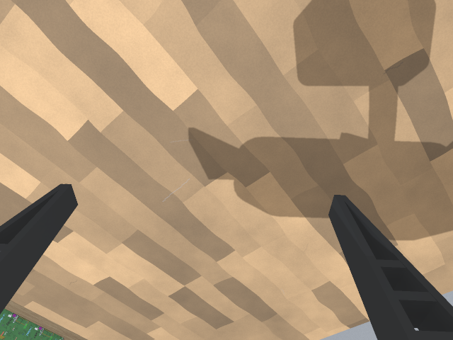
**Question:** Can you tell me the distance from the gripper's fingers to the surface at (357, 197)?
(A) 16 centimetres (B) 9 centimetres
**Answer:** A

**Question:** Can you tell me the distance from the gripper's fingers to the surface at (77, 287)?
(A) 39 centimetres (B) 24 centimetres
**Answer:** B

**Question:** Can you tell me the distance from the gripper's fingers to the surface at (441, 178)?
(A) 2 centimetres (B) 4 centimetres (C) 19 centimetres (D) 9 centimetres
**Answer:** C

